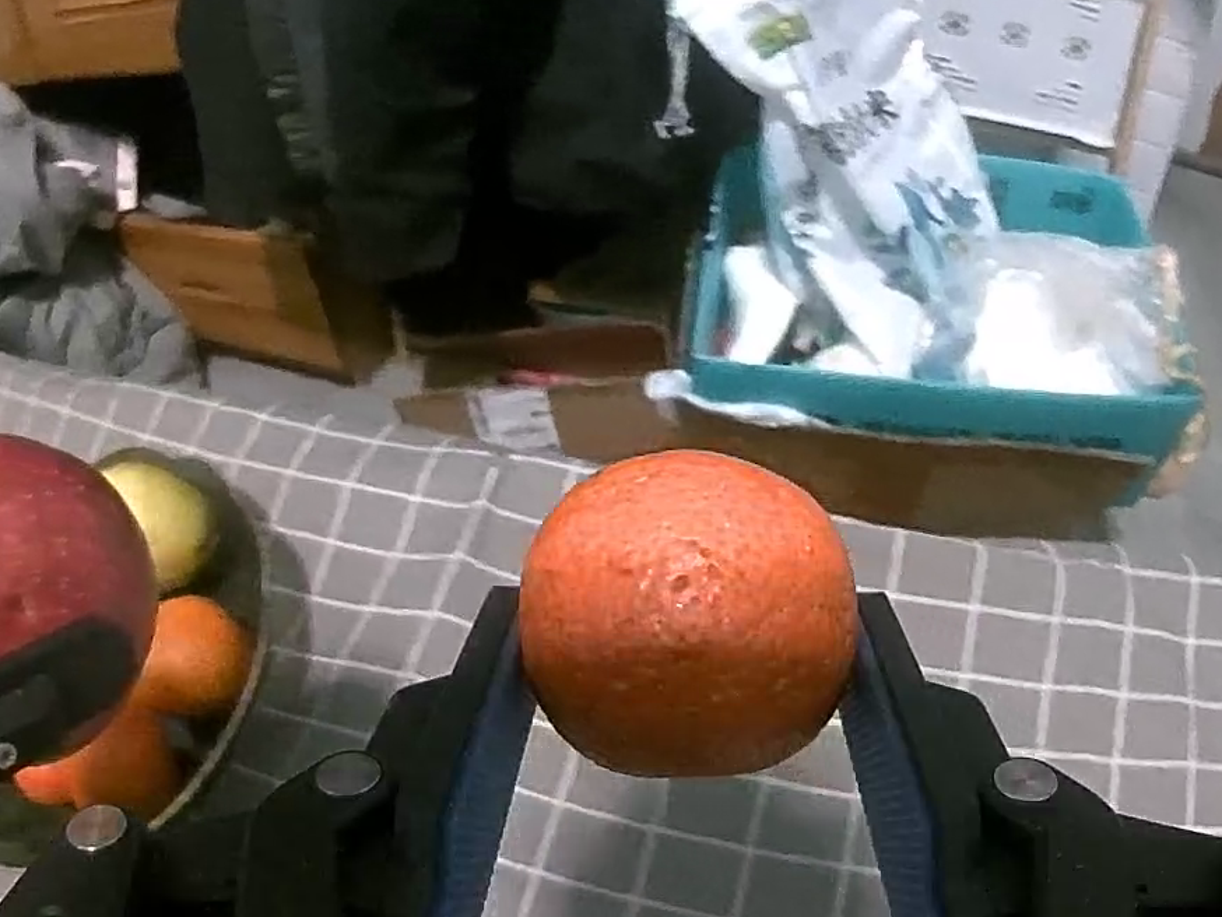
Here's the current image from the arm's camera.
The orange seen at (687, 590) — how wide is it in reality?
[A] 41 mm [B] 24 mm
A

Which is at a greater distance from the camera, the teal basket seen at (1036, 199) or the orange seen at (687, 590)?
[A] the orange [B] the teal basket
B

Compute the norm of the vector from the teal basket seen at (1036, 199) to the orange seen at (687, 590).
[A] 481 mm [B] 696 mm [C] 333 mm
B

